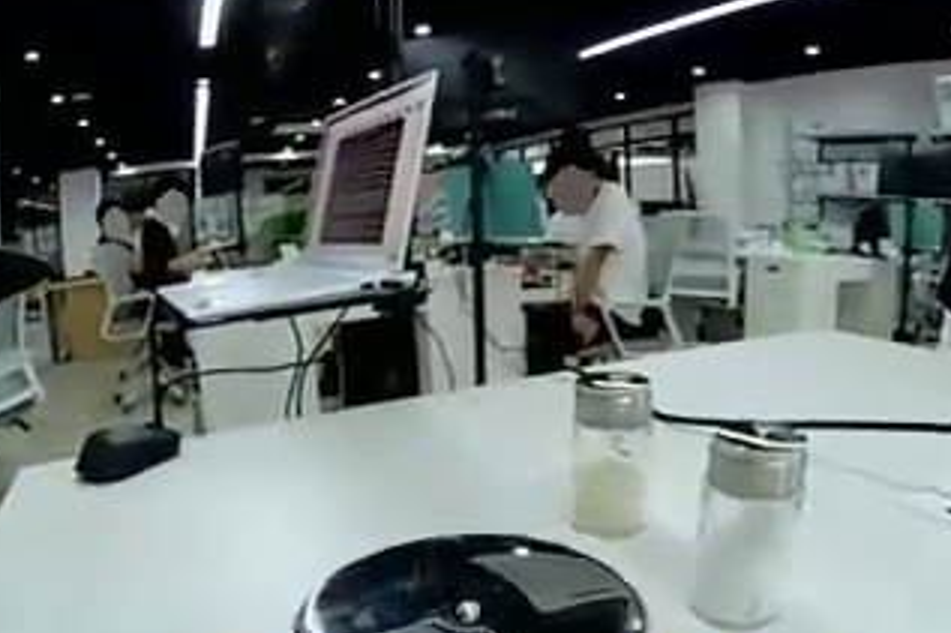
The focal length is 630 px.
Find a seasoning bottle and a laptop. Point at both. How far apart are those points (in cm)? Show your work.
Seasoning bottle: at (610, 397), depth ≈ 33.4 cm
Laptop: at (355, 223), depth ≈ 78.8 cm
Offset across the image ≈ 31.4 cm
Depth offset = 78.8 - 33.4 = 45.4 cm
Straight-line distance = √(offset across the image² + depth offset²) = √(31.4² + 45.4²) = 55.2 cm
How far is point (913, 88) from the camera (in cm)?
390.1
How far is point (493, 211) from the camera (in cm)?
191.4
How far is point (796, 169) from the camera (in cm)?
503.6
